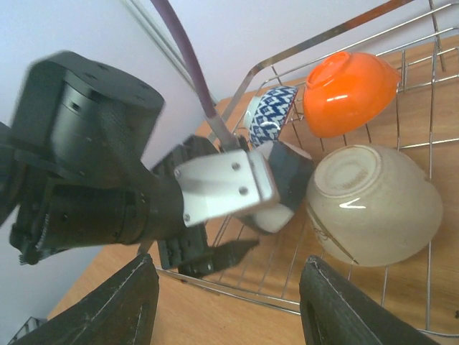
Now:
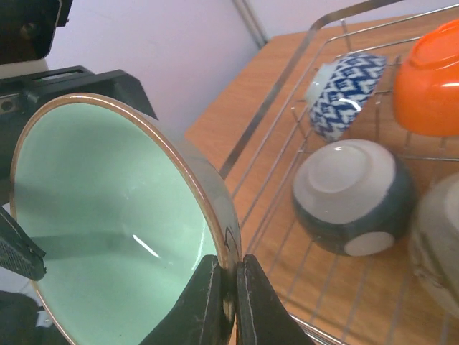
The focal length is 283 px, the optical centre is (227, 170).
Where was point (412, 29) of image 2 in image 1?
hidden
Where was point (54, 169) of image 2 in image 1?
out of view
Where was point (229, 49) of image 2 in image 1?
[182, 116]
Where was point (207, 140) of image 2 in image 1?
hidden
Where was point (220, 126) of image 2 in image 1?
hidden
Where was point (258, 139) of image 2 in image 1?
hidden
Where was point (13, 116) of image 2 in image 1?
out of view
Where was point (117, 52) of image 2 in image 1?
hidden
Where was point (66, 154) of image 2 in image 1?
out of view
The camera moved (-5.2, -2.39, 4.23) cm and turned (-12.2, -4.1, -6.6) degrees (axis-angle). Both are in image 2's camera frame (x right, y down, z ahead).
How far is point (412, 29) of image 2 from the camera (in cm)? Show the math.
In image 1: hidden, so can't triangulate
Depth: about 44.7 cm
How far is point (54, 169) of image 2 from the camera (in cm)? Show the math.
In image 1: out of view, so can't triangulate
Depth: about 13.6 cm
